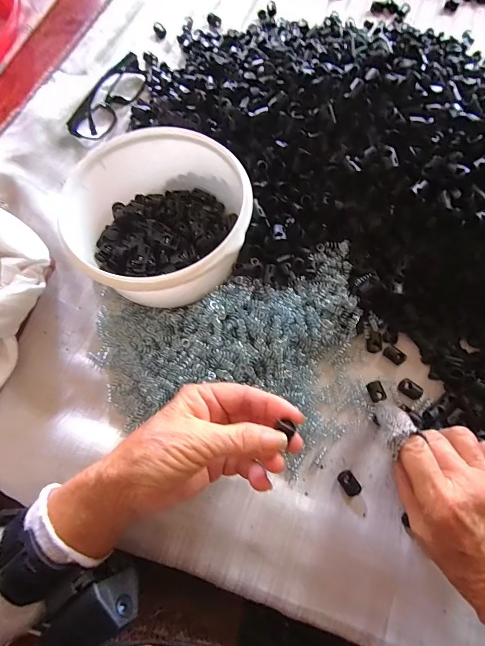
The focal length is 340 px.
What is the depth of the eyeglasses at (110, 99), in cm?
41.7
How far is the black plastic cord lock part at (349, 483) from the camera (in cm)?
29.5
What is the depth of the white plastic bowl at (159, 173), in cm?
32.7
